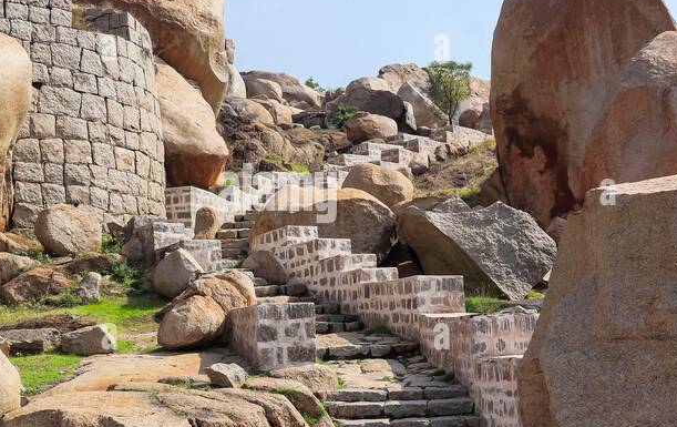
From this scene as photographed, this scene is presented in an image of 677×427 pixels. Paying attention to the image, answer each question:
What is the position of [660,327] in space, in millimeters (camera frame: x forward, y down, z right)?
(5300, 607, 1700)

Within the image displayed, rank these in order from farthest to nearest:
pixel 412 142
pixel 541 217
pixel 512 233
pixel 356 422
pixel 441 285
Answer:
pixel 412 142 > pixel 541 217 > pixel 512 233 > pixel 441 285 > pixel 356 422

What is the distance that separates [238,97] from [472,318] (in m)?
22.3

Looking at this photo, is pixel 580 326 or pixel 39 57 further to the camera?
pixel 39 57

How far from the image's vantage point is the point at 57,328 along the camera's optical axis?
1001 cm

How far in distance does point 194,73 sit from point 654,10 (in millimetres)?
8847

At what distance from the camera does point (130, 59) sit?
52.3 feet

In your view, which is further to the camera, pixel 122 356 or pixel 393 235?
pixel 393 235

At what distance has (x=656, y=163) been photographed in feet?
38.0

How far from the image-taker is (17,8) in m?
14.4

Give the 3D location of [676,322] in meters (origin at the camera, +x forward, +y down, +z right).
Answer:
(5.26, 0.57, 1.77)

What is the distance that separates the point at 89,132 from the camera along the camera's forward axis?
48.4 ft

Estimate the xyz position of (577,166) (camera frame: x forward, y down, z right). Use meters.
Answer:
(14.07, -0.65, 3.35)

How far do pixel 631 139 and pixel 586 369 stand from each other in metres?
7.05

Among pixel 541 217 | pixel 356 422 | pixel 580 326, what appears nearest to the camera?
pixel 580 326

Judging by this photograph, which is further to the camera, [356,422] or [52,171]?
[52,171]

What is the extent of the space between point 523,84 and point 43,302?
7.57 metres

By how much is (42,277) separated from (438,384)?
5.40 m

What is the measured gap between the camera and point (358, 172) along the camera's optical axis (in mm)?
16850

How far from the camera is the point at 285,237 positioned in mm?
12626

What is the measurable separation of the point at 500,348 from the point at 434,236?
3.98 meters

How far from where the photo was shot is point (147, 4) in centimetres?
1835

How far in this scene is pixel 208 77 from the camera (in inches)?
764
